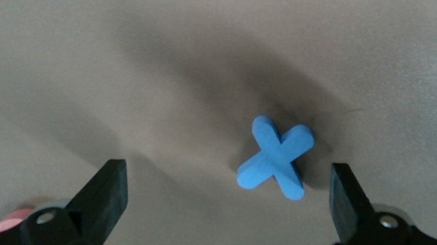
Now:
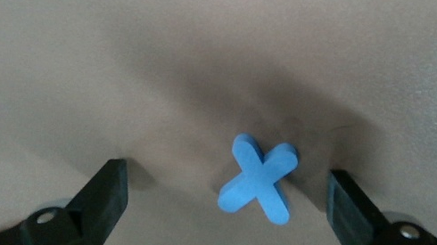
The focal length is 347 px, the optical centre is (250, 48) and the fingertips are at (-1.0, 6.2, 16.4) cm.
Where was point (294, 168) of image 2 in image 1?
[310, 147]
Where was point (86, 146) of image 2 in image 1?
[90, 133]
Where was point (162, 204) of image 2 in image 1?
[181, 182]
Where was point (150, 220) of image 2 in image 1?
[169, 197]
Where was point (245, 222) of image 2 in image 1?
[262, 198]
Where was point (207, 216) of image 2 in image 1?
[226, 193]
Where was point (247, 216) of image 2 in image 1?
[264, 192]
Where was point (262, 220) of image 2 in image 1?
[278, 196]
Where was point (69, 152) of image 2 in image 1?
[72, 139]
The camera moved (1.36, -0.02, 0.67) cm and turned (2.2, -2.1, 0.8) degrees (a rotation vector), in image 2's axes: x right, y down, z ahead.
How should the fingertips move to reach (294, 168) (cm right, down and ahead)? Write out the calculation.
In image 1: (310, 147)
Lens distortion: small
Corrected for the turn = (310, 147) rotated by (-2.2, 2.1, -0.8) degrees = (325, 161)
Shift in x = 325 - 294 = 31 px
Pixels from centre = 325 - 250 = 75 px
Depth = (focal length * move right - pixels from centre * move ahead) / shift = (347 * 1.36 - 75 * 0.67) / 31 = (471.92 - 50.25) / 31 = 421.67 / 31 = 13.6 cm
Right of the camera = (x - centre x) * depth / focal length = (294 - 250) * 13.6 / 347 = 1.7 cm
Down from the camera = (y - centre y) * depth / focal length = (168 - 48) * 13.6 / 347 = 4.7 cm
From the fingertips = (right, down, depth) - fingertips = (1.7, 4.7, 13.6) - (-1.0, 6.2, 16.4) = (2.7, -1.5, -2.8) cm
If I closed now, would that point be between the fingertips? maybe
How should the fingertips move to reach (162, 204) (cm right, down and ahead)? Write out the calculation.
In image 1: (181, 182)
Lens distortion: small
Corrected for the turn = (181, 182) rotated by (-2.2, 2.1, -0.8) degrees = (195, 197)
Shift in x = 195 - 162 = 33 px
Pixels from centre = 195 - 250 = -55 px
Depth = (focal length * move right - pixels from centre * move ahead) / shift = (347 * 1.36 - (-55) * 0.67) / 33 = (471.92 - (-36.85)) / 33 = 508.77 / 33 = 15.4 cm
Right of the camera = (x - centre x) * depth / focal length = (162 - 250) * 15.4 / 347 = -3.9 cm
Down from the camera = (y - centre y) * depth / focal length = (204 - 48) * 15.4 / 347 = 6.9 cm
From the fingertips = (right, down, depth) - fingertips = (-3.9, 6.9, 15.4) - (-1.0, 6.2, 16.4) = (-2.9, 0.7, -1.0) cm
If I closed now, would that point be between the fingertips? maybe
